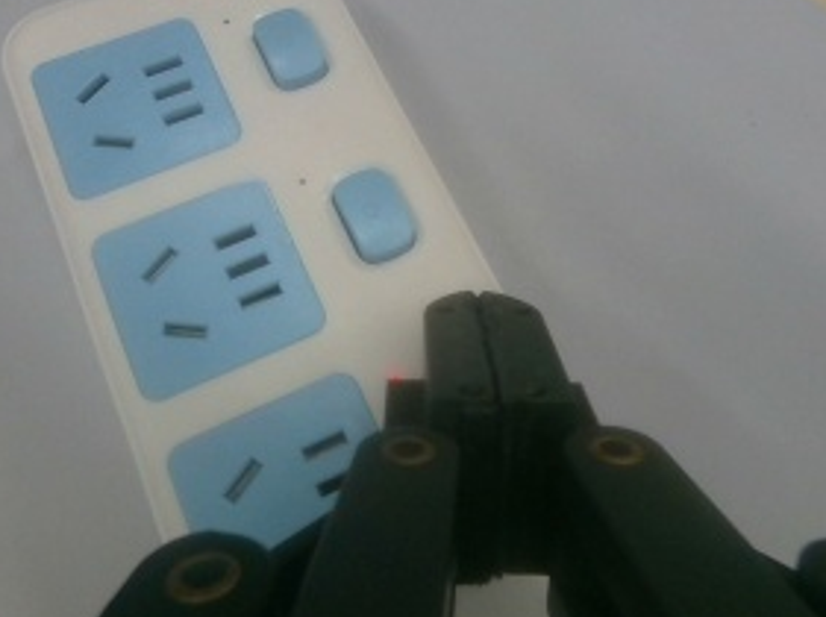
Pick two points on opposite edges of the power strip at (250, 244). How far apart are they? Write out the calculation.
Physical size ≈ 7.0 cm
Edge pixels: (83, 303), (438, 179)
Apparent size = √((438 − 83)² + (303 − 179)²) = 376 px
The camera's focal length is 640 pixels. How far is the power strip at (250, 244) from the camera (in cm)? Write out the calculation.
Distance = focal length × physical size / apparent size = 640 × 7.0 / 376 = 11.9 cm
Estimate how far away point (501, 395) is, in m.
0.08
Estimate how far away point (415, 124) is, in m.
0.16
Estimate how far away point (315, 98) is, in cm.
13.0
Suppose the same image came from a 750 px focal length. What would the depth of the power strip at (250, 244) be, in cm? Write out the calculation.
Distance = focal length × physical size / apparent size = 750 × 7.0 / 376 = 14.0 cm
